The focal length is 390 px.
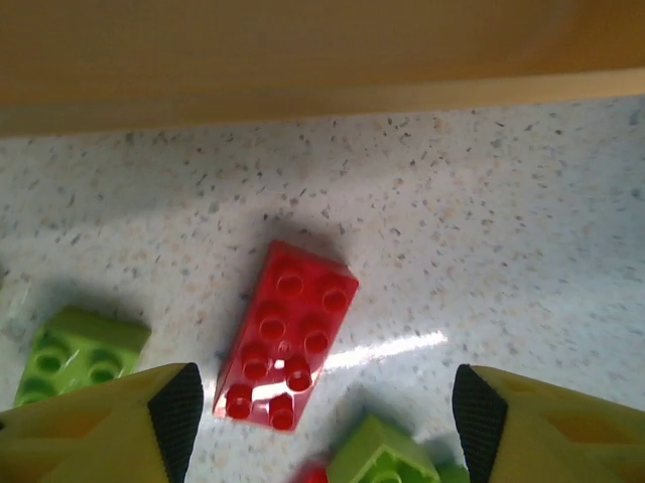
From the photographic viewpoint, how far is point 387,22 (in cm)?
13.4

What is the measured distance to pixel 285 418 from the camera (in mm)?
142

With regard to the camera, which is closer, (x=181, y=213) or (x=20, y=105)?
(x=20, y=105)

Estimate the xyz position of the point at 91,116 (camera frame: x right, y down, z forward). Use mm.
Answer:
(-42, -23, 70)

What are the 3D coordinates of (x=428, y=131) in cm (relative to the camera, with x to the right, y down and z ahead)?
(4.0, -4.2, 14.8)

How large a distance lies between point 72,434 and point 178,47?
0.112m

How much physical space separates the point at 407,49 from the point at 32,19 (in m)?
0.119

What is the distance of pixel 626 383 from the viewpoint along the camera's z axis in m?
0.192

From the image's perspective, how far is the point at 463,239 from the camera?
0.160m

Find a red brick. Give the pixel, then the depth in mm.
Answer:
(287, 347), 137 mm

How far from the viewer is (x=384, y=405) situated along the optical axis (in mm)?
171

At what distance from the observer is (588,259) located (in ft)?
0.565

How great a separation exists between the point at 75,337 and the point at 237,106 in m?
0.099

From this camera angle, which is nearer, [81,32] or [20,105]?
[20,105]

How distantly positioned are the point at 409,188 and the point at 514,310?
0.075 metres

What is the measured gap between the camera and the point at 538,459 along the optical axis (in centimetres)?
5.9

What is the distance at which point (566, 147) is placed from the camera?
15.9cm
